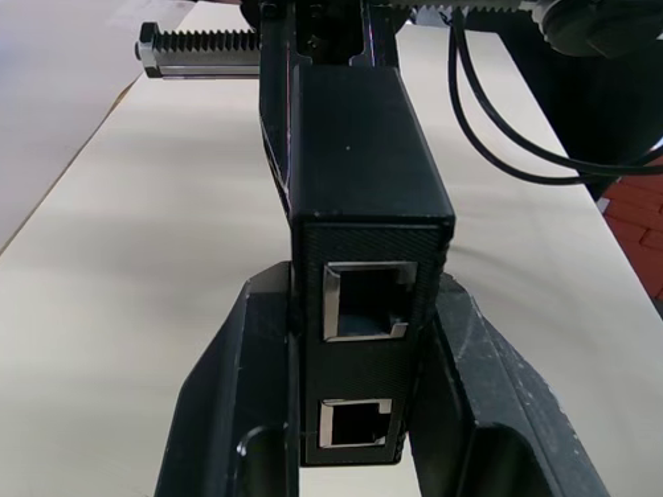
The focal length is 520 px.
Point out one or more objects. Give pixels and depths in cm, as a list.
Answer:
- box (360, 200): 6.5 cm

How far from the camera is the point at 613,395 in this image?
10.39 inches

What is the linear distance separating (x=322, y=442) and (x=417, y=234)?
41mm

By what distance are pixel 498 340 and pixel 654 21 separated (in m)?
0.220

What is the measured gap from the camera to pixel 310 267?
66mm

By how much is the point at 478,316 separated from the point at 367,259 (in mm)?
21

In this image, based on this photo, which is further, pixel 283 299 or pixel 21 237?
pixel 21 237

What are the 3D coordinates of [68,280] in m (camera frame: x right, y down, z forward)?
(-0.145, 0.018, 0.278)

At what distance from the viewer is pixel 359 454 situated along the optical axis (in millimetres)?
88

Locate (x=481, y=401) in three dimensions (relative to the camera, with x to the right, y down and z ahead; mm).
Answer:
(18, 18, 63)

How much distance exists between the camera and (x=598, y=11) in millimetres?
226

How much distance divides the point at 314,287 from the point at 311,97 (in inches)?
1.26

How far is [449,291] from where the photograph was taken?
0.263 ft

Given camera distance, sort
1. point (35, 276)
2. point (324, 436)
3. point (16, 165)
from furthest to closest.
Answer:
point (16, 165) > point (35, 276) > point (324, 436)

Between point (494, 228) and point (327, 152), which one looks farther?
point (494, 228)

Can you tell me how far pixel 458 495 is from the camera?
0.066 meters

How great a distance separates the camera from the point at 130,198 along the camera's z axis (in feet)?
1.110

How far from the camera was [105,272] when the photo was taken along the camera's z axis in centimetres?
28.6
